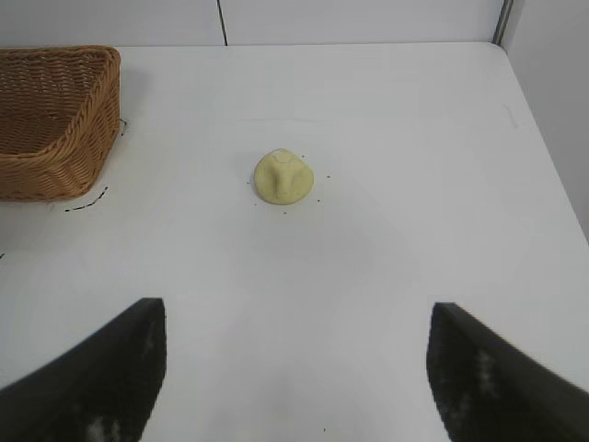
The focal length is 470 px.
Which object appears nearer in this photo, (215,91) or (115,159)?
(115,159)

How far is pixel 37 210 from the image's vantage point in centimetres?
49.2

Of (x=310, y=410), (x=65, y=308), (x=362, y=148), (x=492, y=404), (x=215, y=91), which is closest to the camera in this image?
(x=492, y=404)

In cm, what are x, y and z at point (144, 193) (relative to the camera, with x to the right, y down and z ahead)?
(-16.2, -1.9, 50.2)

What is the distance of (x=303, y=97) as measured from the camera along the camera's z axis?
60.6cm

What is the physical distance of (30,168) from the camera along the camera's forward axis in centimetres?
42.9

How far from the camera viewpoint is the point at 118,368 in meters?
0.092

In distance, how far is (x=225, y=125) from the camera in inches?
22.58

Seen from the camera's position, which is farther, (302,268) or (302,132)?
(302,132)

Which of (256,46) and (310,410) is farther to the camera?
(256,46)

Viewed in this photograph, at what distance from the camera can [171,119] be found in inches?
23.02

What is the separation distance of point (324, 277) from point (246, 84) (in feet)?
1.058

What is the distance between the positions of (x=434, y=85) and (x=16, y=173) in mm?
487

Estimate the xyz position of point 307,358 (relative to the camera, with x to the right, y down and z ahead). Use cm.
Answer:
(0.8, 11.7, 37.4)

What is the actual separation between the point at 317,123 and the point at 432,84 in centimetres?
16.8

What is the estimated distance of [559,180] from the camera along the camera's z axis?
1.620 ft

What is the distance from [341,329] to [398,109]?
307 millimetres

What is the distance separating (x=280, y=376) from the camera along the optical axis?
1.201 ft

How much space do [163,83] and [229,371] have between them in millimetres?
420

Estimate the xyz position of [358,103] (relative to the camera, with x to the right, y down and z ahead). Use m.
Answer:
(0.077, -0.136, 0.592)

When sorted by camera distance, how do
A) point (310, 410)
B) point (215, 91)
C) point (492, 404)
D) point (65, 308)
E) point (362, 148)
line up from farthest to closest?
point (215, 91) > point (362, 148) > point (65, 308) > point (310, 410) > point (492, 404)

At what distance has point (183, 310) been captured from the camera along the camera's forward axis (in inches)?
16.04

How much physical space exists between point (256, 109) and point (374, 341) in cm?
33.4
